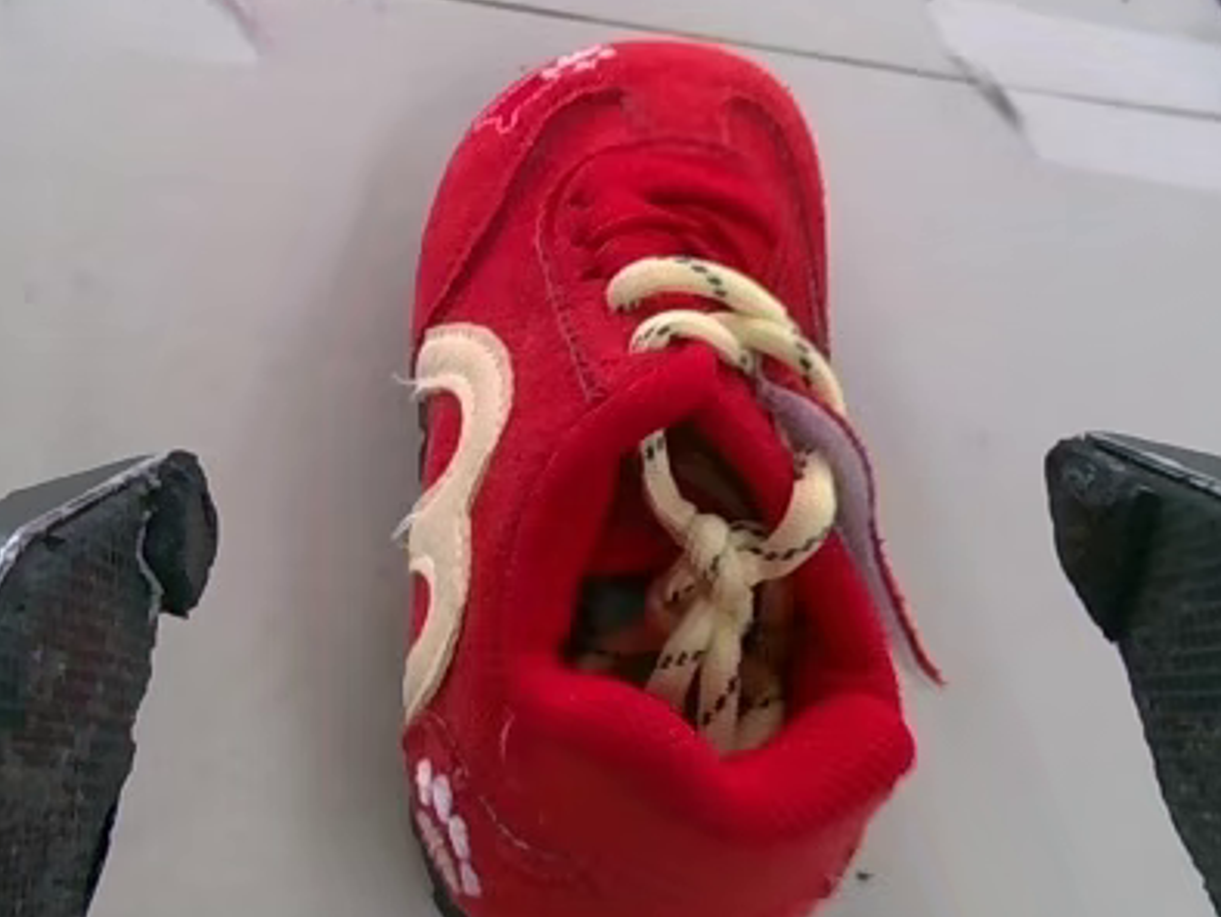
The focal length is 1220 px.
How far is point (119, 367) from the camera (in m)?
0.205
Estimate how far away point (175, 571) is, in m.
0.102
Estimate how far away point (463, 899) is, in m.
0.150
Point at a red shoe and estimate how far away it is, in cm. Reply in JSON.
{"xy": [655, 726], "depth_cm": 13.3}
